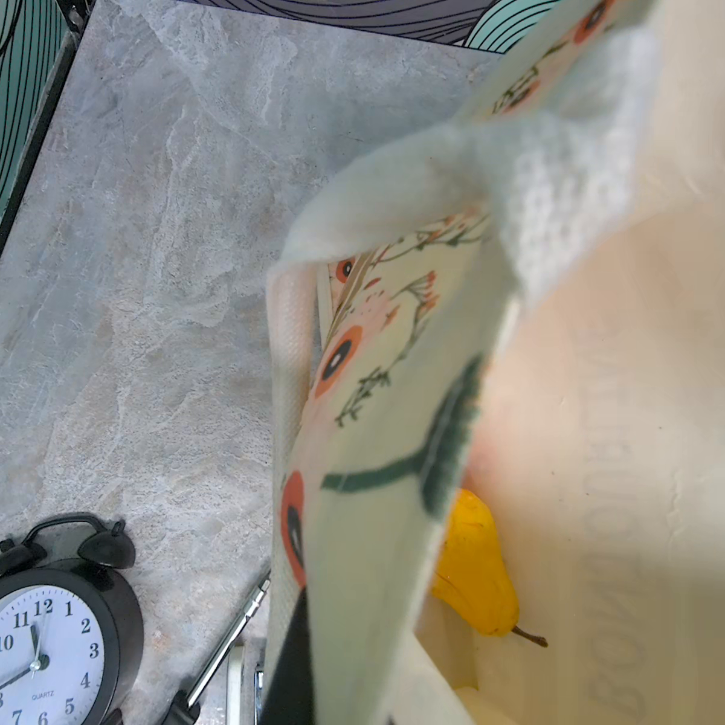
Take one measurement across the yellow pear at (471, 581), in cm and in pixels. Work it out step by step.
Real size ≈ 4.7 cm
Edge pixels: (433, 597), (505, 567)
Size in pixels = √((505 − 433)² + (597 − 567)²) = 78 px
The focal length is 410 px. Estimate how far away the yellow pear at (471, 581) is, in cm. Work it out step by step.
Depth = focal length × real size / size in pixels = 410 × 4.7 / 78 = 24.7 cm
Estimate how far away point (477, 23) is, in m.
0.46
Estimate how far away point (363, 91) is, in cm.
42.8
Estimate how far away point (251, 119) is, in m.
0.41
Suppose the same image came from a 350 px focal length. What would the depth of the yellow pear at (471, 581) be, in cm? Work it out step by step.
Depth = focal length × real size / size in pixels = 350 × 4.7 / 78 = 21.1 cm
